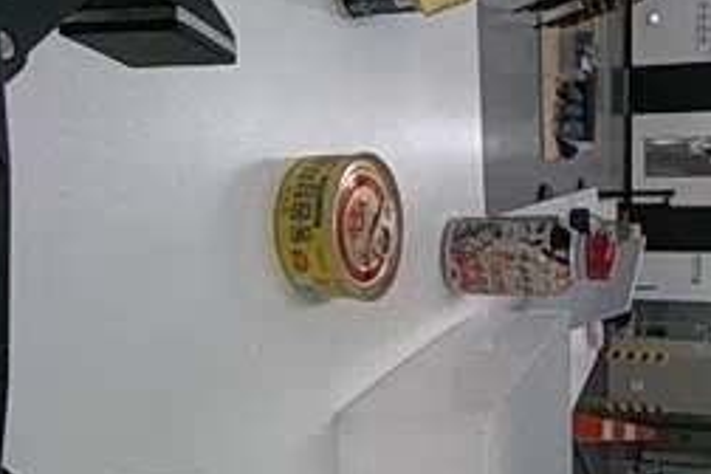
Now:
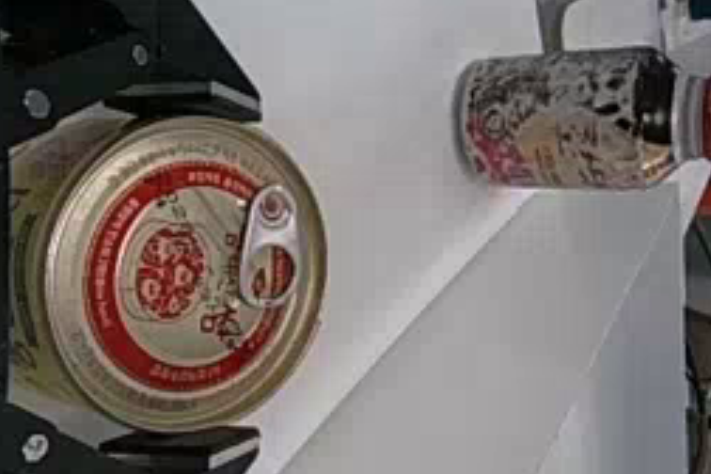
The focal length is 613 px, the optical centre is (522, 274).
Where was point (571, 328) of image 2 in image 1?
[512, 357]
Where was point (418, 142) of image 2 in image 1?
[425, 251]
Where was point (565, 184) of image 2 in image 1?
[506, 290]
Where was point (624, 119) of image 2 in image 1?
[545, 249]
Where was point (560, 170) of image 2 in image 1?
[504, 278]
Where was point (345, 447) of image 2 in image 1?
[385, 396]
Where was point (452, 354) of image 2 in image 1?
[441, 366]
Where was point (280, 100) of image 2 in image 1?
hidden
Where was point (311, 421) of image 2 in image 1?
[361, 386]
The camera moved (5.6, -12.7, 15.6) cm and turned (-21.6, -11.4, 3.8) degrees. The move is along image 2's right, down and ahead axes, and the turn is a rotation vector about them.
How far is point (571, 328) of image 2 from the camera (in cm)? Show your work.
Same point in image 1: (512, 357)
Lens distortion: small
With the camera's turn undone = (512, 357) rotated by (21.6, 11.4, -3.8) degrees = (636, 117)
Disparity in y = 117 - 328 = -211 px
Pixels from centre = 117 - 274 = -157 px
Depth = (focal length · move down - pixels from centre · move ahead) / disparity = (613 · (-12.7) - (-157) · 15.6) / (-211) = (-7785.1 - (-2449.2)) / (-211) = -5335.9 / (-211) = 25.3 cm
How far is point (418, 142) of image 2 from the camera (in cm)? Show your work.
Same point in image 1: (425, 251)
Lens distortion: small
With the camera's turn undone = (425, 251) rotated by (21.6, 11.4, -3.8) degrees = (536, 9)
Disparity in y = 9 - 142 = -133 px
Pixels from centre = 9 - 274 = -265 px
Depth = (focal length · move down - pixels from centre · move ahead) / disparity = (613 · (-12.7) - (-265) · 15.6) / (-133) = (-7785.1 - (-4134)) / (-133) = -3651.1 / (-133) = 27.5 cm
